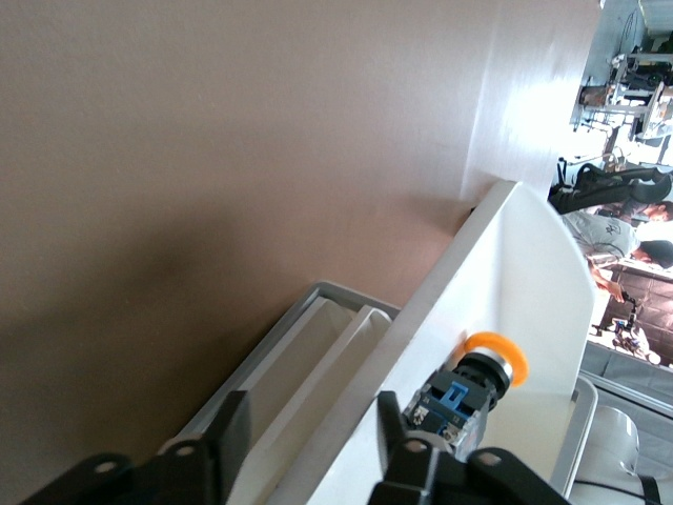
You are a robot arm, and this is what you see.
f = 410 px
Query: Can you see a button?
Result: yes
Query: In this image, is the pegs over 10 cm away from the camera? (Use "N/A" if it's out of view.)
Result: N/A
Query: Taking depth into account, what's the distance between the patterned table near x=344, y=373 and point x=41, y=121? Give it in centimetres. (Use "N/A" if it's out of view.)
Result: N/A
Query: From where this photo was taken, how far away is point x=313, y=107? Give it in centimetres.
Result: about 38.4 cm
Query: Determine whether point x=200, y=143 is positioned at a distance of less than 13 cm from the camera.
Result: no
